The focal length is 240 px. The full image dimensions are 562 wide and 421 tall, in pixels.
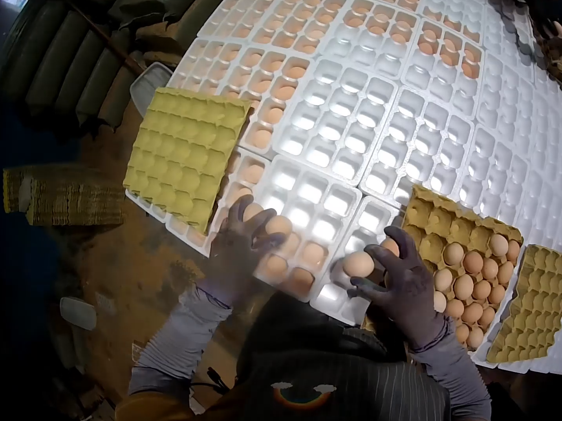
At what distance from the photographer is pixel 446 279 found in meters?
0.351

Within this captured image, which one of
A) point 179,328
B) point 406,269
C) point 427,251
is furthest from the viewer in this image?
point 427,251

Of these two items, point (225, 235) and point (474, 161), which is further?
point (474, 161)

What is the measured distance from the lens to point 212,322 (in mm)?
305

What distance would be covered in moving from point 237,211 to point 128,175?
385mm

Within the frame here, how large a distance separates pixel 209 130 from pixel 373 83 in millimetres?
369

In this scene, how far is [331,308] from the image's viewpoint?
45.1 centimetres

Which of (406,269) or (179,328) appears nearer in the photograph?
(406,269)

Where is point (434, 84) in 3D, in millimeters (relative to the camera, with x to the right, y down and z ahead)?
(327, -275, 390)

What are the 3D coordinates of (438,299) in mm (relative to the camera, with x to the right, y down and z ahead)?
(283, 164, 347)

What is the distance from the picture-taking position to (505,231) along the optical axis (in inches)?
12.80

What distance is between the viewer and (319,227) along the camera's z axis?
1.622ft

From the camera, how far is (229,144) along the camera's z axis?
455mm

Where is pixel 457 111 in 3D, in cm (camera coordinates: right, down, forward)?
(36.4, -20.8, 37.2)

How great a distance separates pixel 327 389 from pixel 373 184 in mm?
394

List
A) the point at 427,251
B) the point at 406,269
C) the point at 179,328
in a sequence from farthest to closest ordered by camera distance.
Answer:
the point at 427,251 > the point at 179,328 > the point at 406,269

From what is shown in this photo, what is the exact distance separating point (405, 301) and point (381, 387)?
115 millimetres

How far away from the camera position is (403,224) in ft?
1.207

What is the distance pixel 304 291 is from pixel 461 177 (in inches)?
15.50

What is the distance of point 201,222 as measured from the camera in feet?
1.541

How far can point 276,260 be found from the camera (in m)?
0.480

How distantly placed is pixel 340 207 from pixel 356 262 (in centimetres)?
17.6
